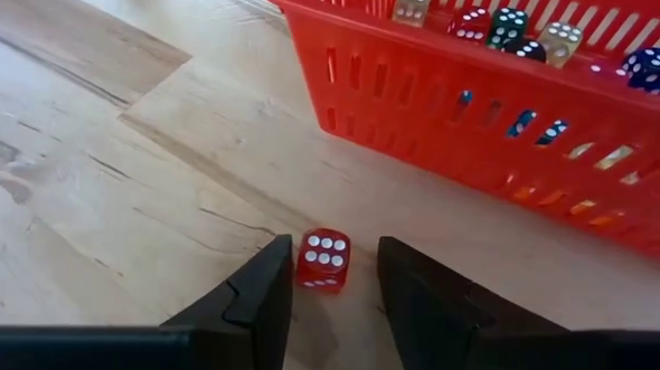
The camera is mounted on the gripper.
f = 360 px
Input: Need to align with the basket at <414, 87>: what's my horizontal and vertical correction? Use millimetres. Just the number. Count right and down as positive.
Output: [+18, -50]
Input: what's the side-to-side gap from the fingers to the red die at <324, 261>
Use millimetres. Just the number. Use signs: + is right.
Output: -4
